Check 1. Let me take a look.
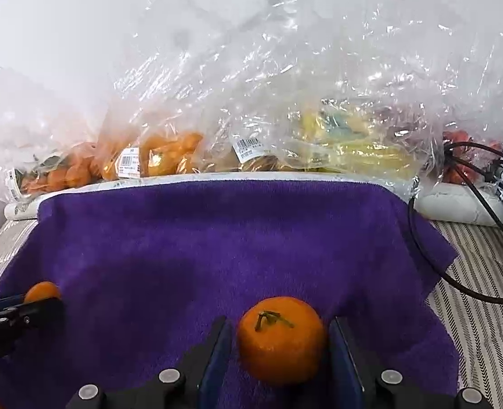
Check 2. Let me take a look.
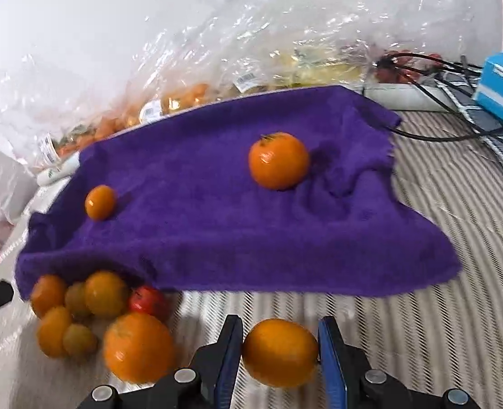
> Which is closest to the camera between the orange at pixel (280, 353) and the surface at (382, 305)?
The orange at pixel (280, 353) is closer.
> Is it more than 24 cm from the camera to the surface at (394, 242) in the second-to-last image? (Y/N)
N
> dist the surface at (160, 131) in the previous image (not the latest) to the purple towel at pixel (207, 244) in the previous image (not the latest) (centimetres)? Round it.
Straight line: 18 cm.
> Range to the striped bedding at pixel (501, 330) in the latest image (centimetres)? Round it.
It's about 9 cm away.
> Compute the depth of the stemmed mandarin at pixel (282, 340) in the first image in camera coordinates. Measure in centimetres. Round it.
It's about 10 cm away.
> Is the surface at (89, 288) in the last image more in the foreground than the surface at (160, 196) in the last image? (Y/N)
Y
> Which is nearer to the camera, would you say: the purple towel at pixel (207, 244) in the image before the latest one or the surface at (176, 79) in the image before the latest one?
Going with the purple towel at pixel (207, 244) in the image before the latest one.
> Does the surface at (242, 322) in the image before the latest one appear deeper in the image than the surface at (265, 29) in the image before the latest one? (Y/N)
N
